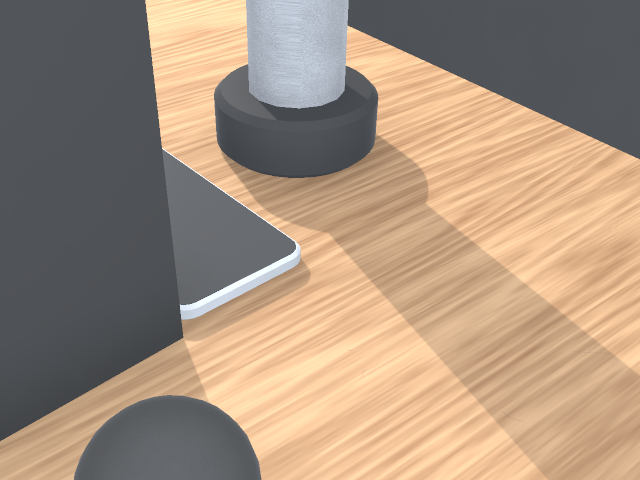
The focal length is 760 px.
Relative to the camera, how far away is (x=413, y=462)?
0.885 feet

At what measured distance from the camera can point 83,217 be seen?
0.255 meters

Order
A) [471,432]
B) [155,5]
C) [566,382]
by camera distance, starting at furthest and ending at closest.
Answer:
[155,5] > [566,382] > [471,432]

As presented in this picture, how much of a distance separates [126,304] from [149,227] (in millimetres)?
32

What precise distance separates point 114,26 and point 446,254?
0.654ft

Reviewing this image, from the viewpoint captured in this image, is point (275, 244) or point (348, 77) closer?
point (275, 244)

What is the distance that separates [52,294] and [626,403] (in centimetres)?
21.8

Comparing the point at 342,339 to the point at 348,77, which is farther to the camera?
the point at 348,77

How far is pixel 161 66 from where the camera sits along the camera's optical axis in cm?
54.4

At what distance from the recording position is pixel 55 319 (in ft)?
0.873

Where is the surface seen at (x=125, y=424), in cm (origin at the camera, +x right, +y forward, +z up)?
(-5.5, 21.4, -5.2)

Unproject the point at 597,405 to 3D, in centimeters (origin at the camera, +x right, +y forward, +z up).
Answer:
(10.7, 29.3, -6.4)

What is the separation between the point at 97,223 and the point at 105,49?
60 mm

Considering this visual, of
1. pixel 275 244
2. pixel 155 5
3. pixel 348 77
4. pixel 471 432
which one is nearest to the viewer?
pixel 471 432

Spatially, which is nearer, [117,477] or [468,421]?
[117,477]

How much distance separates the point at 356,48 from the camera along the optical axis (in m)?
0.579

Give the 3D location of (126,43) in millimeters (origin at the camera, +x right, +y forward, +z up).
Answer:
(-60, 237, 61)

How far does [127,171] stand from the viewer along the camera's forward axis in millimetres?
260

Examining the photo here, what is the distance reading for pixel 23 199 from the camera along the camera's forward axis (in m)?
0.236

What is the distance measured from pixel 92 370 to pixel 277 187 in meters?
0.161

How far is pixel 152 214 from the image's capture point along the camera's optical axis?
0.276m

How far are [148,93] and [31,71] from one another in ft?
0.136

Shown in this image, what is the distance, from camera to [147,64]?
246mm
